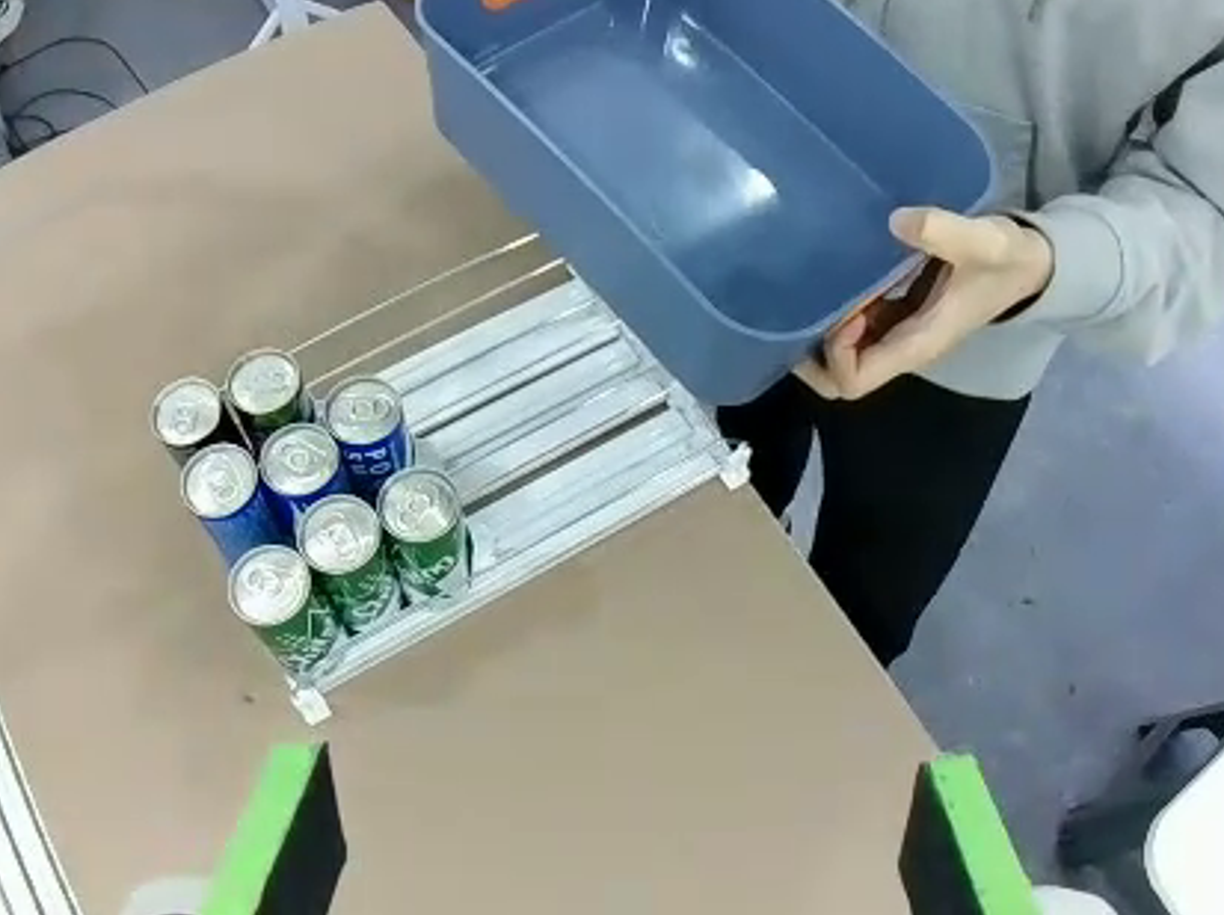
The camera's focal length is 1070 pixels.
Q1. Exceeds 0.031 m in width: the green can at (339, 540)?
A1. yes

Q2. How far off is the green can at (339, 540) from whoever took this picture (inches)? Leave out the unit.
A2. 25.1

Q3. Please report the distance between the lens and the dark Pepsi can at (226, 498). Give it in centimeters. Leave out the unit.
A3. 64.4

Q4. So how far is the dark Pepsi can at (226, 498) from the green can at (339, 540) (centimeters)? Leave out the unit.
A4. 8.0

